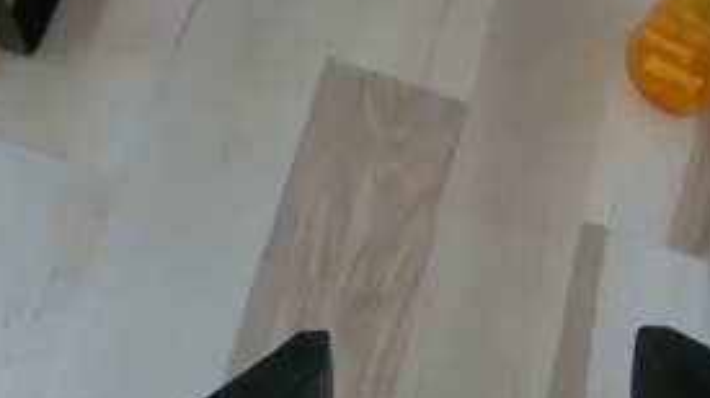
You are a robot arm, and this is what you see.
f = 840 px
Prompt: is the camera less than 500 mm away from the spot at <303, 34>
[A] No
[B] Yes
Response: [B]

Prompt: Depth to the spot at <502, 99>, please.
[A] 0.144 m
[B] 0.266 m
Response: [B]

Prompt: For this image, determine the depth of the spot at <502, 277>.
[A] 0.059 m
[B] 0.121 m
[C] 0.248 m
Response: [C]

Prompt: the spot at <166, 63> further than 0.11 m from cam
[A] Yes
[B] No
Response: [A]

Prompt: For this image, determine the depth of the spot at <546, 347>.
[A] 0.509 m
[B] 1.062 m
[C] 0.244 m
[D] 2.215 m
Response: [C]

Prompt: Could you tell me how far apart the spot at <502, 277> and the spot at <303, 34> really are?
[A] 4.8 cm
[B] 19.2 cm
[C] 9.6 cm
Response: [C]

